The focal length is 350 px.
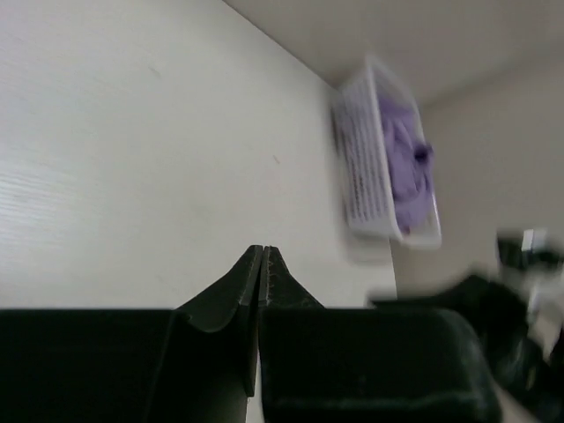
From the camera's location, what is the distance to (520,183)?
2.202 feet

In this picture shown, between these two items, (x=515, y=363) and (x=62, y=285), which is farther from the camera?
(x=515, y=363)

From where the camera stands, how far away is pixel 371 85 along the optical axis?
60.4cm

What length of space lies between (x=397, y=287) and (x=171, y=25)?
0.68 meters

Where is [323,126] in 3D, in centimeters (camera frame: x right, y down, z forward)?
(9.1, -16.6, 65.0)

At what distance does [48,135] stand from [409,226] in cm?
59.2

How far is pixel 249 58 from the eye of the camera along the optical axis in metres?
0.52

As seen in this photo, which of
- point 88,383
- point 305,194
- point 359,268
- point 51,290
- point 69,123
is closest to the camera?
point 88,383

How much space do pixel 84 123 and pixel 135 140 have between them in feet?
0.16

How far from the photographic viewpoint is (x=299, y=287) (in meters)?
0.10

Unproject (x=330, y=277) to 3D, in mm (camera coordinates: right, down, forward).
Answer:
(91, 102, 567)

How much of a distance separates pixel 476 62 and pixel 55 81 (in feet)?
2.37

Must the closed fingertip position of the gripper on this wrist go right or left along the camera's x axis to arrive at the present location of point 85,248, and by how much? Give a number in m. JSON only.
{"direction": "left", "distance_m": 0.153}

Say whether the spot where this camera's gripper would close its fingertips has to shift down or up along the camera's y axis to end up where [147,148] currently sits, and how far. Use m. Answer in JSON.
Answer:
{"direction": "up", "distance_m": 0.084}

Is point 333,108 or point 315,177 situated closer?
point 315,177

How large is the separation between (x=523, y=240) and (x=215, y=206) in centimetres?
31.8

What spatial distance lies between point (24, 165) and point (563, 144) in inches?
32.16

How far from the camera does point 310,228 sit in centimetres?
54.8

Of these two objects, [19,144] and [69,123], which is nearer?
[19,144]

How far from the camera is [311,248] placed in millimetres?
540

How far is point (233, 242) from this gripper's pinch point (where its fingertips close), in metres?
0.27

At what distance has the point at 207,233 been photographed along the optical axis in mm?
389

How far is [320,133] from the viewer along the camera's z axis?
25.05 inches

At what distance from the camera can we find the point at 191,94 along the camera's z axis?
413 mm

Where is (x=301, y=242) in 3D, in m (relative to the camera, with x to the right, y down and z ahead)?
(0.040, 0.042, 0.524)

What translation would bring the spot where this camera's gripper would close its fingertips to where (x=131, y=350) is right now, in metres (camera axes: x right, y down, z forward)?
(-0.008, -0.004, -0.117)

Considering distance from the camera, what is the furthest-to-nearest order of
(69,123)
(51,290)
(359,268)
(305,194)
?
1. (359,268)
2. (305,194)
3. (69,123)
4. (51,290)
